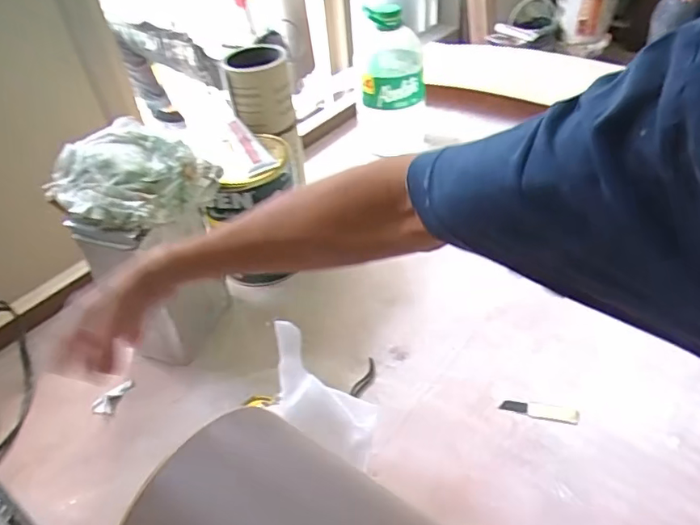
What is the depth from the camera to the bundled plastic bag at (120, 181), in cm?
69.8
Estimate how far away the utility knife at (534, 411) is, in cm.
71.7
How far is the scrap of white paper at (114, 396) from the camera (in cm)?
77.1
